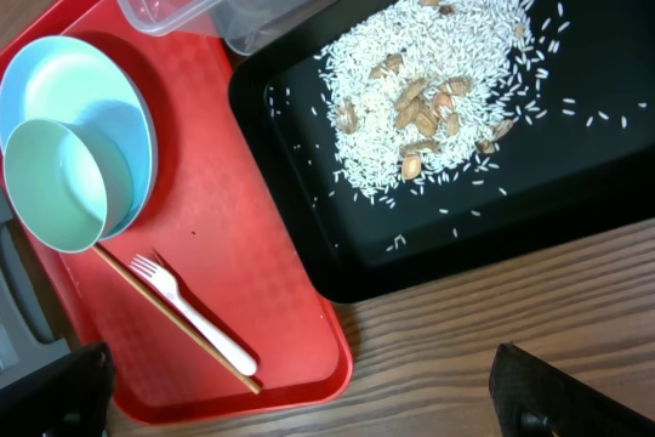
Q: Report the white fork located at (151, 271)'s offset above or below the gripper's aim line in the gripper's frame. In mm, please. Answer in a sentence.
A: The gripper's vertical error to the white fork located at (151, 271), expressed in its own frame, is 136 mm down.
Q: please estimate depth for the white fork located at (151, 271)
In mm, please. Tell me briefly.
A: Looks like 384 mm.
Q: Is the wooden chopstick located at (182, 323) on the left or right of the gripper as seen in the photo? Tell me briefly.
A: Left, no doubt.
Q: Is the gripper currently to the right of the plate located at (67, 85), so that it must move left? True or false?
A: True.
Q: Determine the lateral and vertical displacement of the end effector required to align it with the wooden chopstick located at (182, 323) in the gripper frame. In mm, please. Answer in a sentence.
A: The gripper should go 120 mm to the left and 185 mm down.
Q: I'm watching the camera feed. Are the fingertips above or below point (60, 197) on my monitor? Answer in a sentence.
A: The fingertips appear below point (60, 197) in the picture.
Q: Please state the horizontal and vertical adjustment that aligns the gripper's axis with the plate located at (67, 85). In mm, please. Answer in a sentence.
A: In the gripper's frame, pointing the fingers straight at the plate located at (67, 85) calls for a shift of 218 mm to the left and 32 mm up.
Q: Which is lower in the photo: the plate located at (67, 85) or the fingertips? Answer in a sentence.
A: The fingertips are lower in the photo.
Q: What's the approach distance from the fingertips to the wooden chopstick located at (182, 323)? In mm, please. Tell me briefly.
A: 237 mm in the pointing direction.
